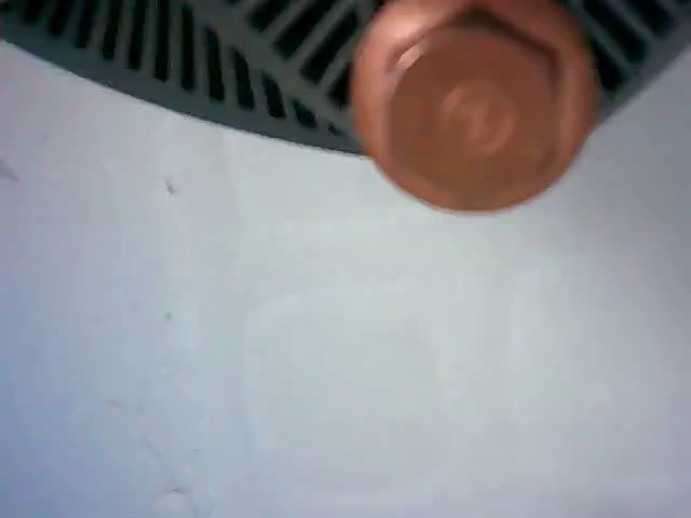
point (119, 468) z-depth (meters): 0.21
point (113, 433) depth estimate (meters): 0.21
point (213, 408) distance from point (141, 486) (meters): 0.04
